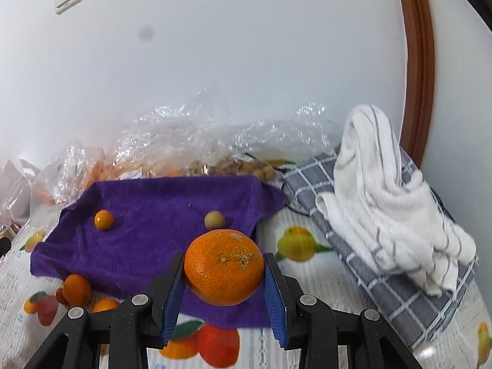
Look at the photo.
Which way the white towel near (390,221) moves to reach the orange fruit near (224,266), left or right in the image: left.
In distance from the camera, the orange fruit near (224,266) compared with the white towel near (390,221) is closer.
